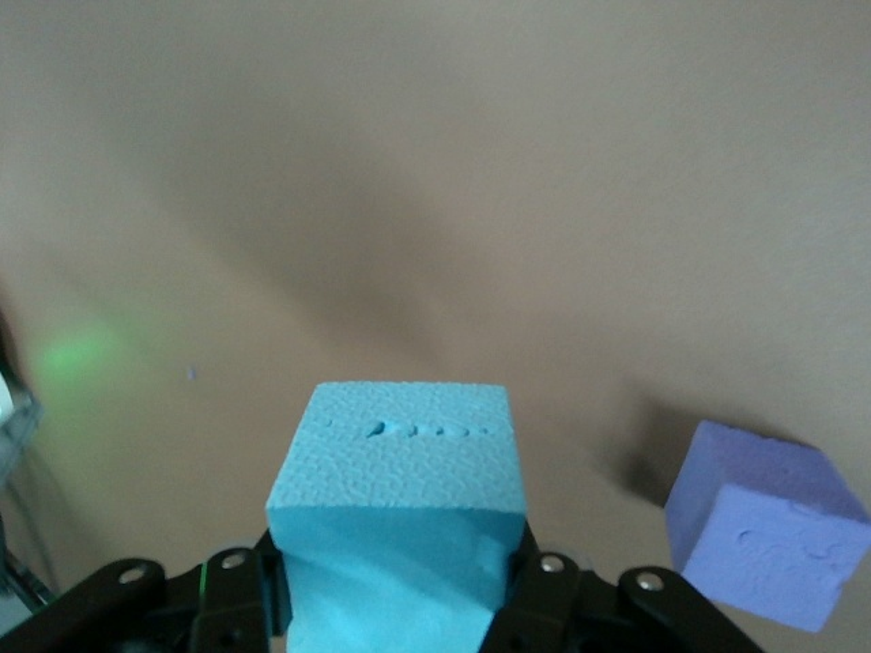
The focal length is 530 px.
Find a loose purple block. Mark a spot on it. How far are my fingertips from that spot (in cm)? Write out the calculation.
Where the fingertips would meet: at (406, 531), depth ≈ 16.4 cm
Loose purple block: at (762, 538), depth ≈ 21.5 cm
Ahead = object depth − fingertip depth = 21.5 − 16.4 = 5.1 cm
Right of the fingertips ≈ 14.3 cm
Down from the fingertips ≈ 2.2 cm
Straight-line distance = √(ahead² + right² + down²) = √(5.1² + 14.3² + 2.2²) = 15.3 cm
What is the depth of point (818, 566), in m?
0.212
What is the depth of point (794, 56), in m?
0.212
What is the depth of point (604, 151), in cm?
24.3
